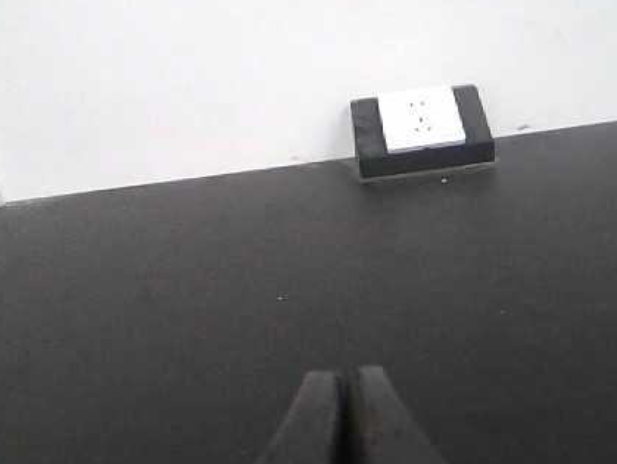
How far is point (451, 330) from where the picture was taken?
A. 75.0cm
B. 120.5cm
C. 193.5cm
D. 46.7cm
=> D. 46.7cm
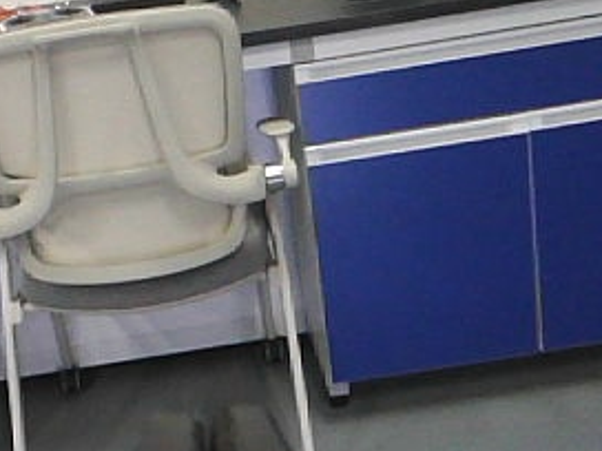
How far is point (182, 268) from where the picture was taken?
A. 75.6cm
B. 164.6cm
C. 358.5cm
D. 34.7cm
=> B. 164.6cm
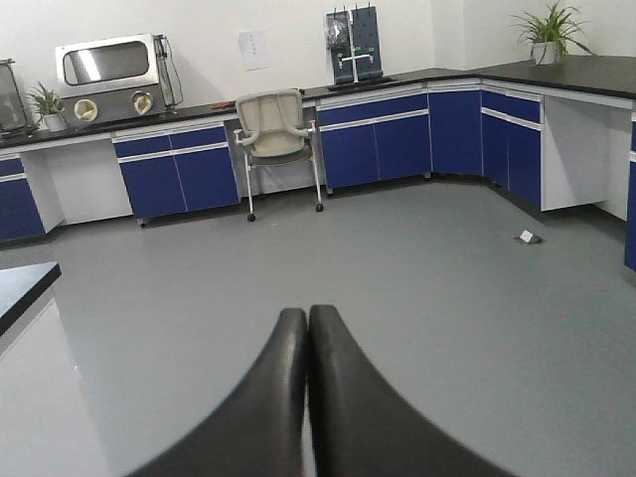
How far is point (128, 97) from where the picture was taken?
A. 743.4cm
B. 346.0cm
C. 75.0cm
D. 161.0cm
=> B. 346.0cm
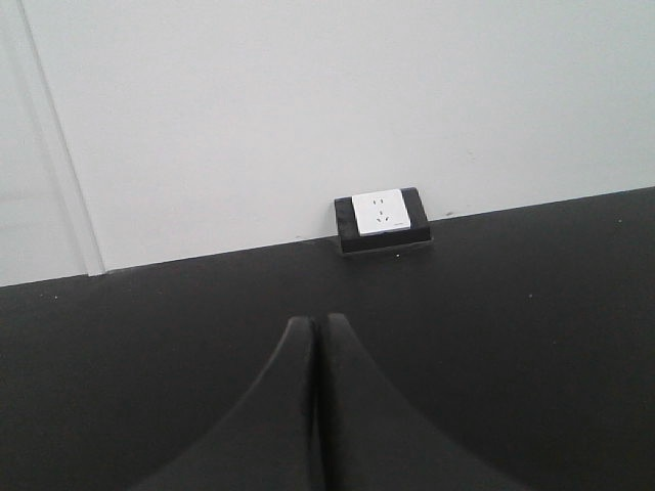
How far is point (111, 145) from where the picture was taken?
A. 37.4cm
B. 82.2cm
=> B. 82.2cm
